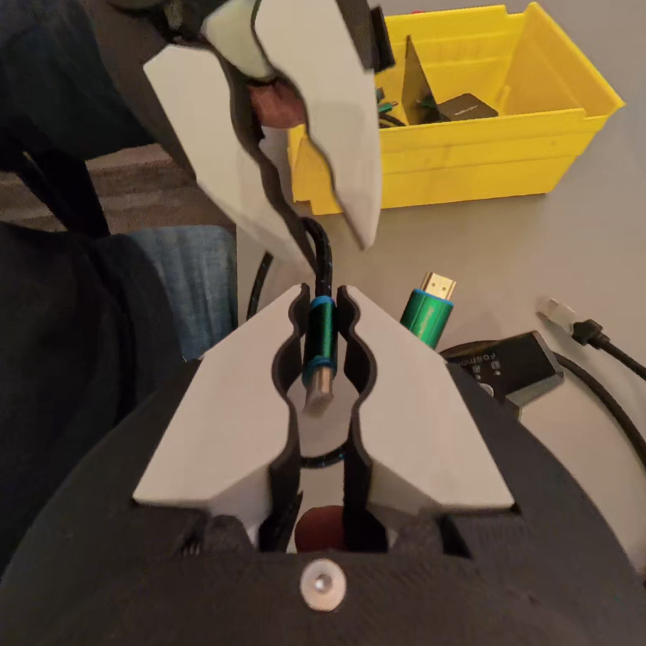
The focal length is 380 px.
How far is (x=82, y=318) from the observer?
282mm

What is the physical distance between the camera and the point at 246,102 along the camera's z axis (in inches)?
5.57

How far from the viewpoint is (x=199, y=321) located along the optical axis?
0.38 meters

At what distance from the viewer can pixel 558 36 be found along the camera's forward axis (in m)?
0.40

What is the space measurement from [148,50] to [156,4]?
0.54 inches

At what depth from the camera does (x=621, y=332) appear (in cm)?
33.3

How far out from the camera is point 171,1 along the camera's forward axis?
125 millimetres

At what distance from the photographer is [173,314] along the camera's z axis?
1.217ft

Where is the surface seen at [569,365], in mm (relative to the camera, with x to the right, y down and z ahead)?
(202, 35, 311)

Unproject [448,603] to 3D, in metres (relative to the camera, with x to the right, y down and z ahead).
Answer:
(0.016, 0.036, 0.048)

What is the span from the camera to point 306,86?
0.412 ft

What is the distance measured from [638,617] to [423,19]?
21.64 inches

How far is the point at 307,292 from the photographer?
0.13 m

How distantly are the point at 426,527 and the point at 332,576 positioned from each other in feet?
0.06

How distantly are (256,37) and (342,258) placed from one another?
0.884ft

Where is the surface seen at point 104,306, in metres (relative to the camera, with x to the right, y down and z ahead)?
(-0.184, -0.014, 0.316)
